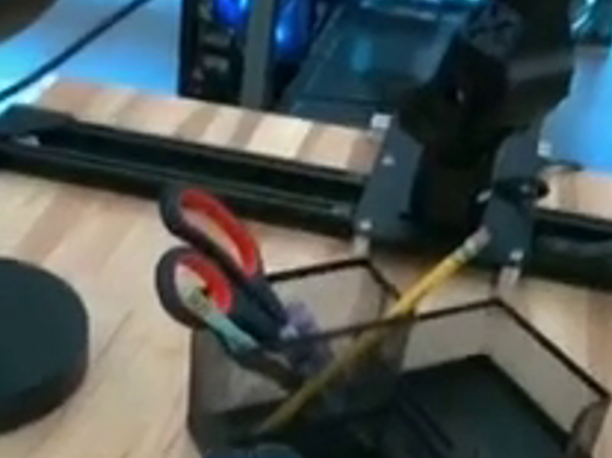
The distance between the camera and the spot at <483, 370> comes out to 61.6 cm.
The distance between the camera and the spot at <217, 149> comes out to 82.0 cm.
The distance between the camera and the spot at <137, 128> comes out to 87.3 cm.
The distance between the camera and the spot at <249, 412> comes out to 51.4 cm.
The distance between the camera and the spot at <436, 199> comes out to 72.0 cm.
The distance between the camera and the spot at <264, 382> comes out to 50.3 cm.
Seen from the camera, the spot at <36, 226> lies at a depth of 71.7 cm.
